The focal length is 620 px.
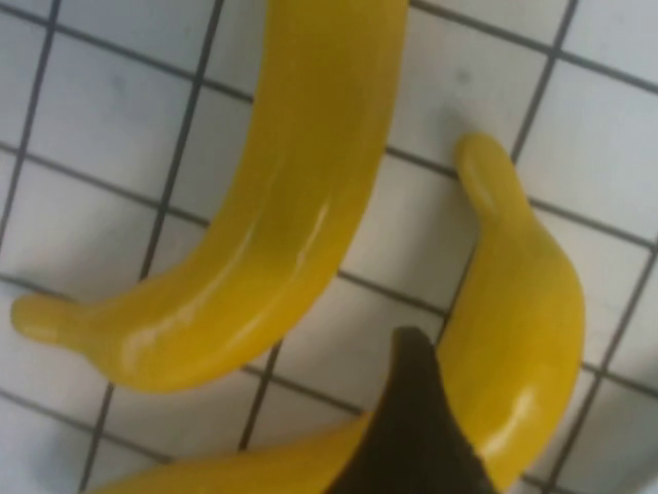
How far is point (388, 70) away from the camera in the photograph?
16.3cm

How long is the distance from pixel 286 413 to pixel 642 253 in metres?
0.120

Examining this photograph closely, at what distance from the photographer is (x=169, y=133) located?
194 mm

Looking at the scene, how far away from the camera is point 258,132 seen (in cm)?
16.4

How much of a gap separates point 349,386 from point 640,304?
9.1 centimetres

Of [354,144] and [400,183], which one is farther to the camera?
[400,183]

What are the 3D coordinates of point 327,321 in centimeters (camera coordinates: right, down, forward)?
(0.0, 1.9, 19.7)

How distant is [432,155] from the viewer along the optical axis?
0.186 metres

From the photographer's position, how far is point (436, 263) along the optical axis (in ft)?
0.625

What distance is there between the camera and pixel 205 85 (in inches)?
7.51

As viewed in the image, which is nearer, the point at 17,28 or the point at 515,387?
the point at 515,387

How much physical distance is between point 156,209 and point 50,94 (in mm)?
49

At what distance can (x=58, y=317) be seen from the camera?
193mm

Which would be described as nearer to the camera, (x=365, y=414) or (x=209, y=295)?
(x=209, y=295)

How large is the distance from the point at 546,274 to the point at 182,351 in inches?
3.92

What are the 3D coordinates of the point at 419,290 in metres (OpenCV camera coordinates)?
(0.029, 0.009, 0.193)

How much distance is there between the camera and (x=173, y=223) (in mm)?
199

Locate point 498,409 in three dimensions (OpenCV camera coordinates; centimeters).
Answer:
(4.4, 3.8, 16.1)

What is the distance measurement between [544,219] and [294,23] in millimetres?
91

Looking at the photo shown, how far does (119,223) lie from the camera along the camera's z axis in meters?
0.201
